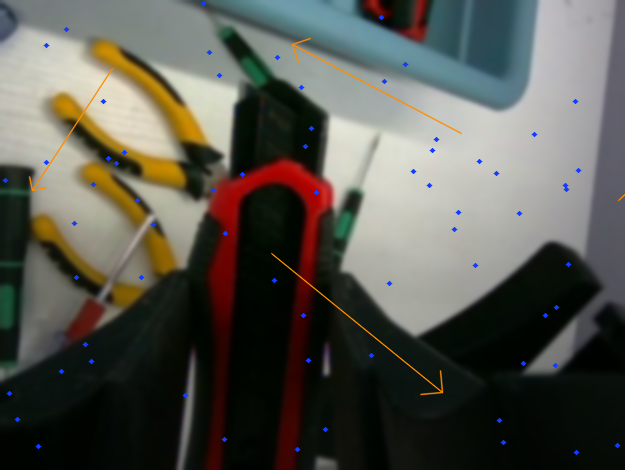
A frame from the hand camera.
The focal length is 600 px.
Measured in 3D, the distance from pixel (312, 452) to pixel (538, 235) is 19.7 inches.
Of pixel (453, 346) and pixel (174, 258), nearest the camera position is pixel (453, 346).
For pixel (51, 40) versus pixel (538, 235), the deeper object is pixel (538, 235).
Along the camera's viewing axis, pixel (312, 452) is 6.0 inches out.
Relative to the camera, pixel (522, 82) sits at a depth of 15.8 inches.
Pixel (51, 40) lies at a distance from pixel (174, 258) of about 5.3 inches.
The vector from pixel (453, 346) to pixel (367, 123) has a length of 10.8 inches.
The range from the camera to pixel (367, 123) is 17.4 inches.
